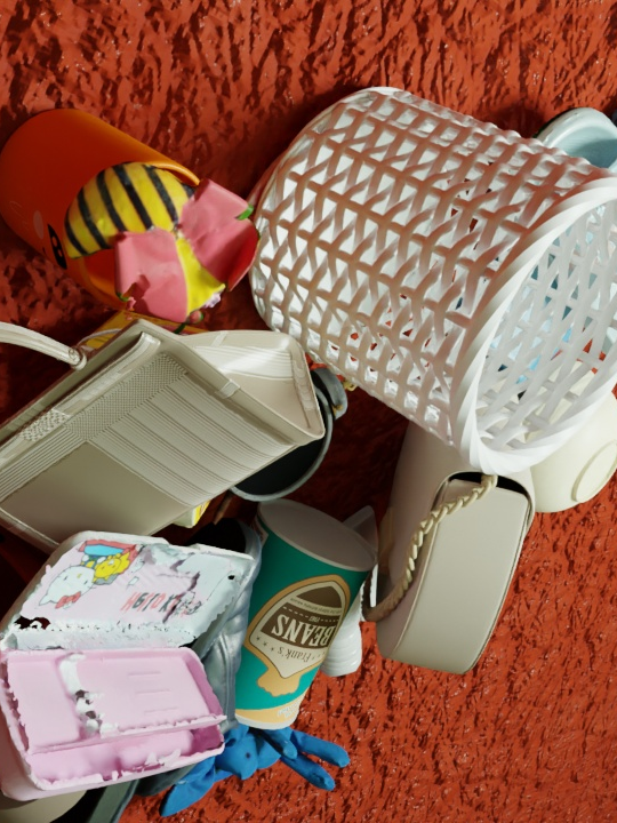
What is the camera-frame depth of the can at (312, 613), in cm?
80.5
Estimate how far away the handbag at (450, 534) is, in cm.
80.0
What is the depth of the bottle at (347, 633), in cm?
90.4
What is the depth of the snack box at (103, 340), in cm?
63.5
